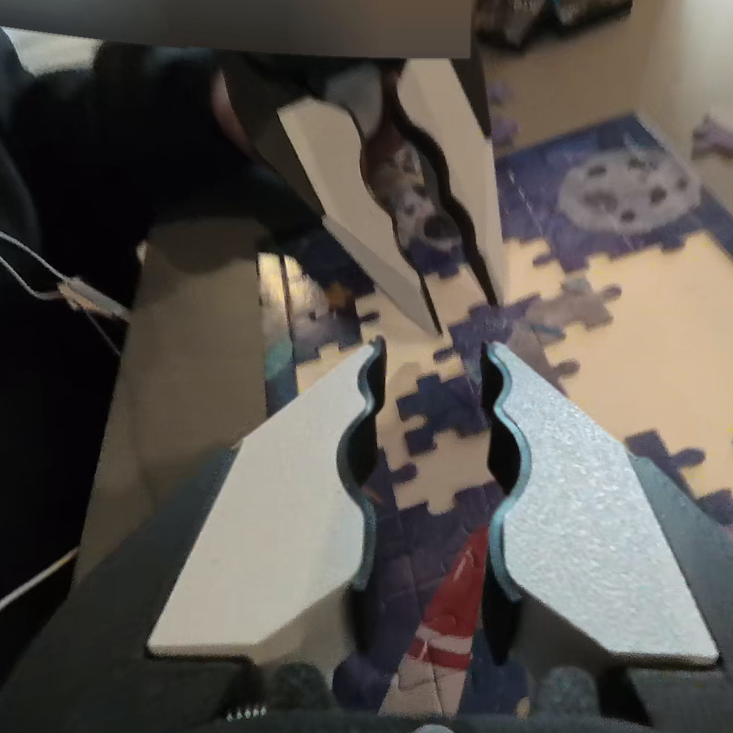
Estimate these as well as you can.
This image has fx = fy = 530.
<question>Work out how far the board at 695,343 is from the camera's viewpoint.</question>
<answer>7.3 in.</answer>
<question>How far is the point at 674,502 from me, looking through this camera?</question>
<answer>3.0 in.</answer>
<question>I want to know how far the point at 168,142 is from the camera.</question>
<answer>12.4 in.</answer>
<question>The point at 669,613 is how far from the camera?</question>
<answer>2.4 in.</answer>
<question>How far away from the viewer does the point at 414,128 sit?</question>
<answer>8.2 in.</answer>
